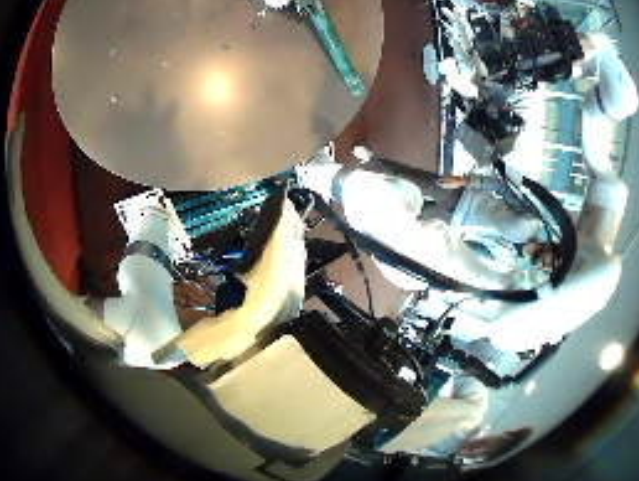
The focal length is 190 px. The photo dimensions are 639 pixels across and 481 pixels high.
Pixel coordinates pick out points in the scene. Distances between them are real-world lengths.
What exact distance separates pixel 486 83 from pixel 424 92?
2496mm

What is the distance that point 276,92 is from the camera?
29.6 centimetres

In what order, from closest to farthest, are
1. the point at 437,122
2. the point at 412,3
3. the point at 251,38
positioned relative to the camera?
the point at 251,38 → the point at 412,3 → the point at 437,122

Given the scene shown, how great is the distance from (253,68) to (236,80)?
0.044m

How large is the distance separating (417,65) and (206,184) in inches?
99.68

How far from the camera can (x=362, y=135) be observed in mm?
1417

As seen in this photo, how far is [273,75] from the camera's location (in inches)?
10.67

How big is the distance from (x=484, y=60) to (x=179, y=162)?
1.682 ft

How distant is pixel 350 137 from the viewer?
136.0 centimetres

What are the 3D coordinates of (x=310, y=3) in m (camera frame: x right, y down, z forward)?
(-0.040, -0.422, 0.158)

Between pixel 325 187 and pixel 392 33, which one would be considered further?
pixel 392 33

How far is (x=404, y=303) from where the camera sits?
4.445 m

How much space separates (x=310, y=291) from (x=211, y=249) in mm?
456

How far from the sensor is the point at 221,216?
1.478ft

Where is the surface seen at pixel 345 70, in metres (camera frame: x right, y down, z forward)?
(0.052, -0.386, 0.310)

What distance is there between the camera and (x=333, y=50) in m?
0.263

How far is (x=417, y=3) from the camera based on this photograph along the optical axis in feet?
2.582

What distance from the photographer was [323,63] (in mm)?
298

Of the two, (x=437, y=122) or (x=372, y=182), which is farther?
(x=437, y=122)

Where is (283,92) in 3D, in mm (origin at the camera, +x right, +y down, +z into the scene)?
(-87, -290, 302)

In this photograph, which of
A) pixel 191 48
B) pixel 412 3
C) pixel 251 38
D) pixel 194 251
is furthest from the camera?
pixel 412 3

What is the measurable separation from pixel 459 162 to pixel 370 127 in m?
1.957
